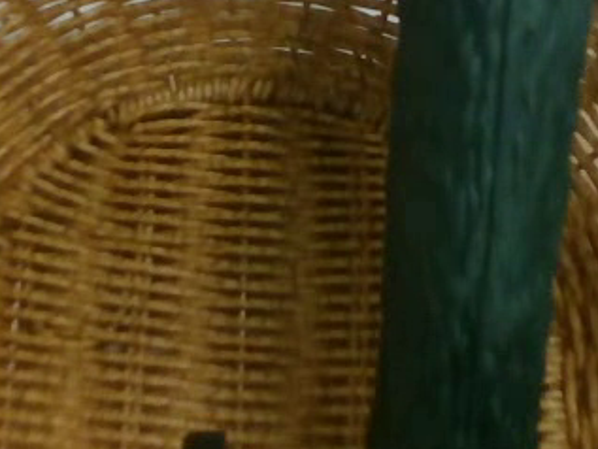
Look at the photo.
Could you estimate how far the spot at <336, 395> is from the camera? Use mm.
289 millimeters
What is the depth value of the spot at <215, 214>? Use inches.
12.2 inches
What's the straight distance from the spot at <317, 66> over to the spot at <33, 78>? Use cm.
7.7 centimeters
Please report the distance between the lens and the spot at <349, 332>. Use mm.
294 millimeters
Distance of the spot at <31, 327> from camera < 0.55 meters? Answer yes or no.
yes
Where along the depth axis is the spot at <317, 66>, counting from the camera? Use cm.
31.5 centimeters
